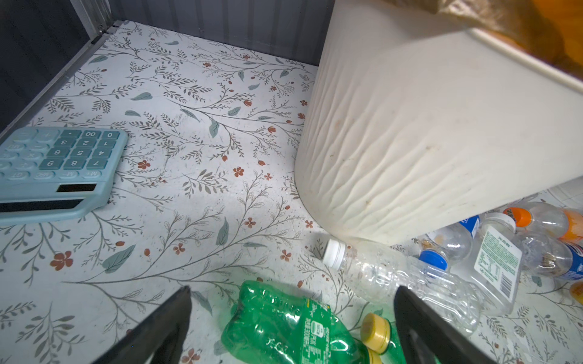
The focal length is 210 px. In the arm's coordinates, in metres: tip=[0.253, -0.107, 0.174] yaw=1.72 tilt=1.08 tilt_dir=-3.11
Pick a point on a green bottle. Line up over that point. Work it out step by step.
Green bottle: at (282, 329)
Spot straight below the gripper: (263, 317)
Error right in the image ~ 0.020 m
Error up in the image ~ -0.009 m
Image right, in the arm's axes = (cos(yaw), sin(yaw)) = (cos(1.72), sin(1.72)) = (-0.149, 0.989)
Image up, in the arm's axes = (-sin(yaw), cos(yaw)) = (-0.989, -0.149)
Move = error right * image right + error up * image up = 0.020 * (-0.149, 0.989) + (-0.009) * (-0.989, -0.149) = (0.006, 0.021) m
New position = tip + move = (0.253, -0.107) + (0.006, 0.021) = (0.259, -0.086) m
Length of the move = sqrt(0.006**2 + 0.021**2) = 0.022 m
Lined up to begin with (within 0.02 m)? 0.022 >= 0.02, so no
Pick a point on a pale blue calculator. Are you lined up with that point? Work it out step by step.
Pale blue calculator: at (57, 163)
Spot straight below the gripper: (263, 317)
Error right in the image ~ -0.246 m
Error up in the image ~ 0.143 m
Image right, in the arm's axes = (cos(yaw), sin(yaw)) = (cos(1.72), sin(1.72)) = (-0.149, 0.989)
Image up, in the arm's axes = (-sin(yaw), cos(yaw)) = (-0.989, -0.149)
Move = error right * image right + error up * image up = -0.246 * (-0.149, 0.989) + 0.143 * (-0.989, -0.149) = (-0.105, -0.265) m
New position = tip + move = (0.253, -0.107) + (-0.105, -0.265) = (0.148, -0.372) m
Length of the move = sqrt((-0.105)**2 + (-0.265)**2) = 0.285 m
Lined up (within 0.02 m)? 0.285 >= 0.02, so no
